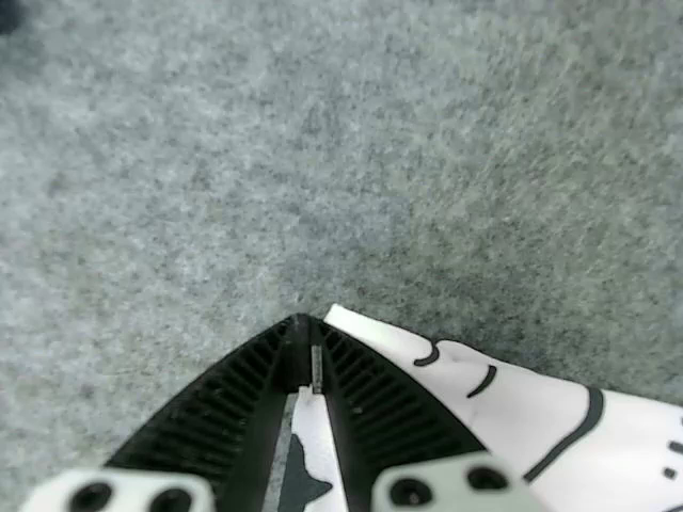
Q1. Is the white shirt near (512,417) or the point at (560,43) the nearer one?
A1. The point at (560,43).

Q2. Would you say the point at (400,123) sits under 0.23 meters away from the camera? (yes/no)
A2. Yes.

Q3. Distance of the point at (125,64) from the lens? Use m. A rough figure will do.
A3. 0.10 meters.

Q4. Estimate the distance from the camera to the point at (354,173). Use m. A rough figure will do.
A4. 0.11 meters.

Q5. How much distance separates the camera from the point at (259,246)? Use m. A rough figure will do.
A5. 0.11 meters.

